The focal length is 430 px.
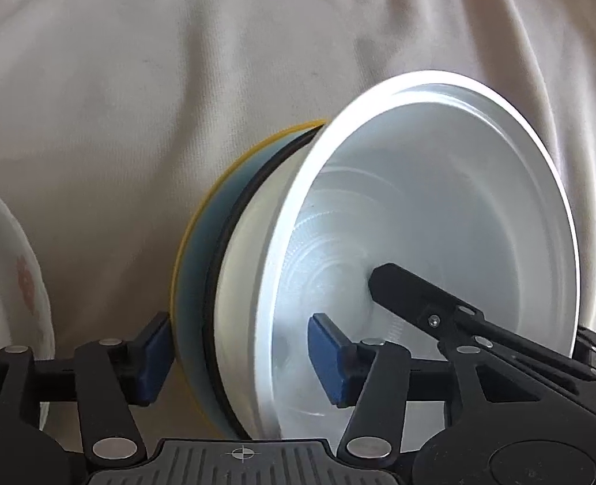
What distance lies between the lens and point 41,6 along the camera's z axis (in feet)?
0.820

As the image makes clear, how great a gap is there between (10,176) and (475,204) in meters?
0.253

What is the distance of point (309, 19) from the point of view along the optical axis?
276 mm

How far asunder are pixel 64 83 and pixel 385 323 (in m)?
0.240

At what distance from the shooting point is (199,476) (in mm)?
57

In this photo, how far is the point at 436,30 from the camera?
0.956 feet

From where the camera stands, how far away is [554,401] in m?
0.071

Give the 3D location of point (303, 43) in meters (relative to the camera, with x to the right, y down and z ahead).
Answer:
(0.006, -0.134, 0.270)

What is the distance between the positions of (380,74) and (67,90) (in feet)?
0.681

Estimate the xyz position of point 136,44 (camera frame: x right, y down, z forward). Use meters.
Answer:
(-0.105, -0.132, 0.252)

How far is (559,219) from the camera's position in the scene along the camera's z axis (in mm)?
142

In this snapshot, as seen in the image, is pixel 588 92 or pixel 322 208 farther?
pixel 588 92

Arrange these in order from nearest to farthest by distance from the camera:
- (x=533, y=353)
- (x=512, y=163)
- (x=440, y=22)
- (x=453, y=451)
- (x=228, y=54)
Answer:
(x=453, y=451) < (x=533, y=353) < (x=512, y=163) < (x=228, y=54) < (x=440, y=22)

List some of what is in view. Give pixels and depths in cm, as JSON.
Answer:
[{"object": "flowered bowl", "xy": [21, 253], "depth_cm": 17.6}, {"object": "sofa cover", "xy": [183, 40], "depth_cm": 25.7}]

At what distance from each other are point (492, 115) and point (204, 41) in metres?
0.199

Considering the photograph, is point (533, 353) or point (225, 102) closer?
point (533, 353)

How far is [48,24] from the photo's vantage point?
24.7cm

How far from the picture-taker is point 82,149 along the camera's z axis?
22.9 cm
